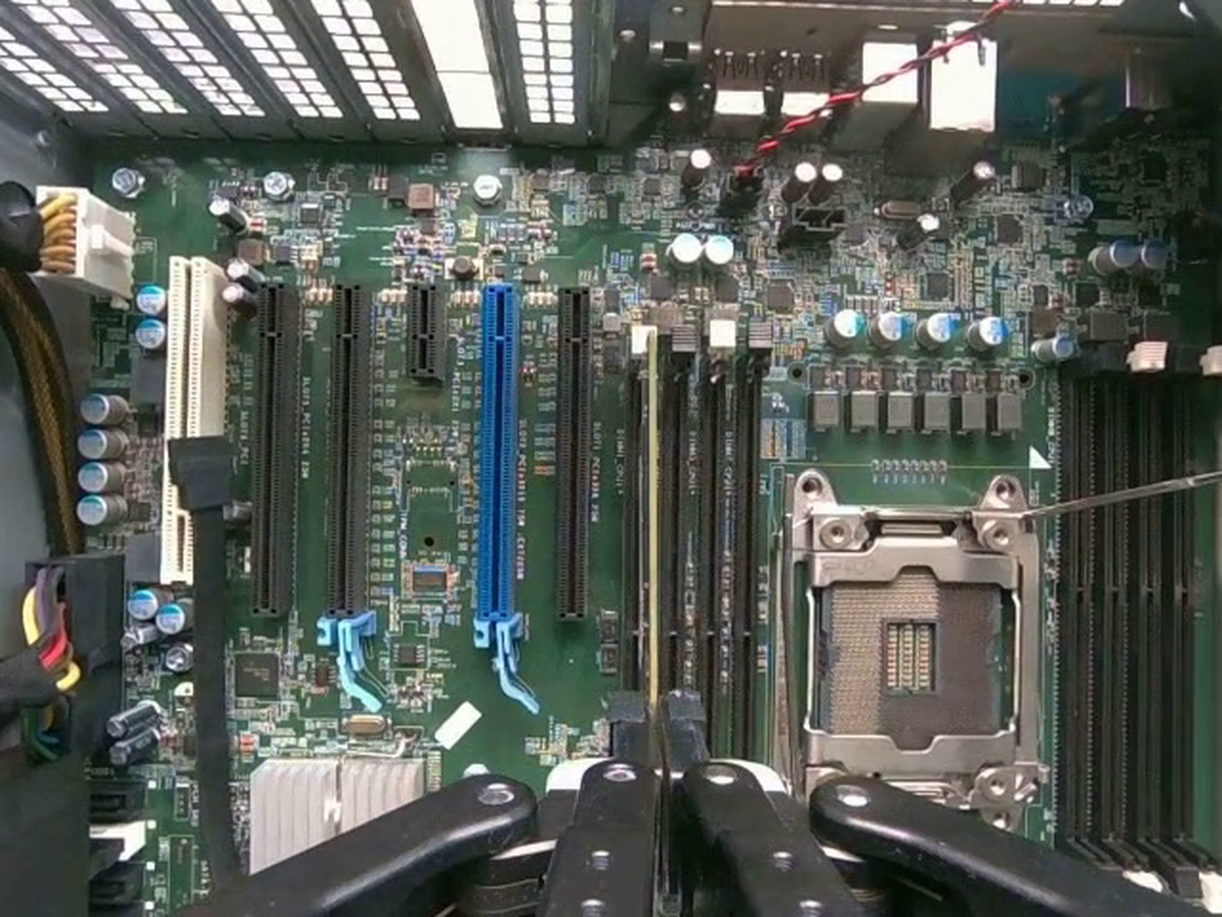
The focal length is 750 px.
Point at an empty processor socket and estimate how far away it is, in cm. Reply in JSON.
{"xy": [913, 650], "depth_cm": 21.1}
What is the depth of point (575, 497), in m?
0.21
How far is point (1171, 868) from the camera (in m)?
0.20
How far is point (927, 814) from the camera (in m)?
0.10
